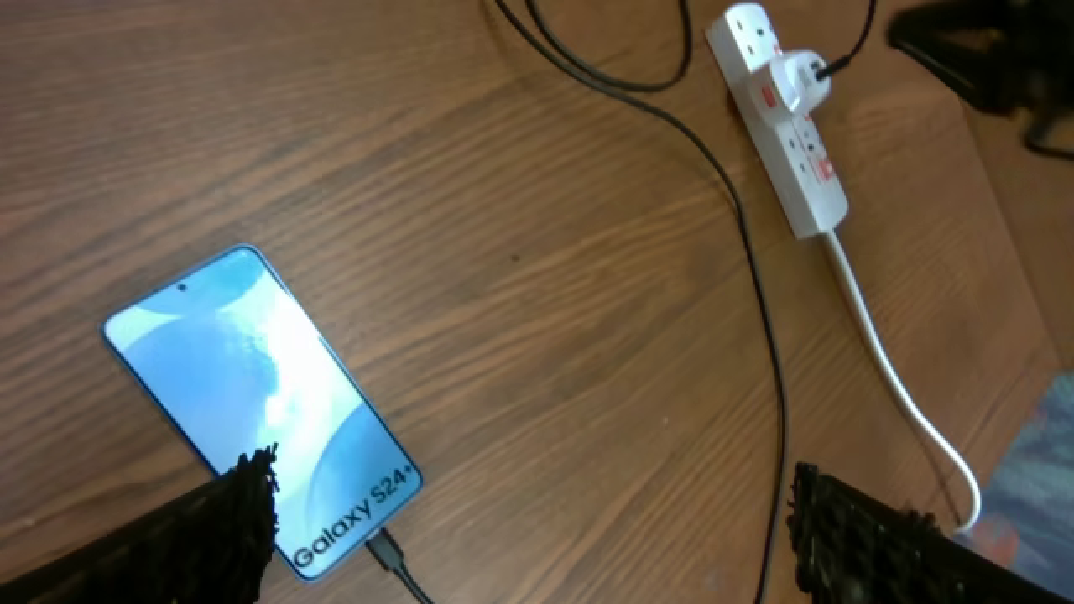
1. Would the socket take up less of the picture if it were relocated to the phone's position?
no
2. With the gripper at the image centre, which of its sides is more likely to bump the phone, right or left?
left
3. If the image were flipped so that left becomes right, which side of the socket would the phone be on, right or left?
right
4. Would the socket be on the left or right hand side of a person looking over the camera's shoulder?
right
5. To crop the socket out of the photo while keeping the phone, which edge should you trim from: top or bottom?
top
